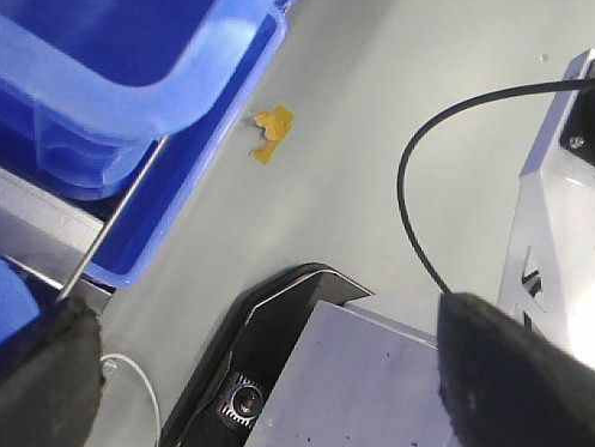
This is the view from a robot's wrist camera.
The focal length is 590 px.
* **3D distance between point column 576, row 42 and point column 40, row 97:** 151.7 cm
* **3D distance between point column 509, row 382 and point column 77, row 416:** 6.9 cm
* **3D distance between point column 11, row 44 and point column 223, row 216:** 94.7 cm
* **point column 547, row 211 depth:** 43.3 cm
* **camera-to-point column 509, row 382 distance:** 9.2 cm
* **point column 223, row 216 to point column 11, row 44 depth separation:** 94.4 cm
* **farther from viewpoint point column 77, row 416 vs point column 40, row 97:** point column 40, row 97
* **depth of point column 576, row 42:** 142.2 cm
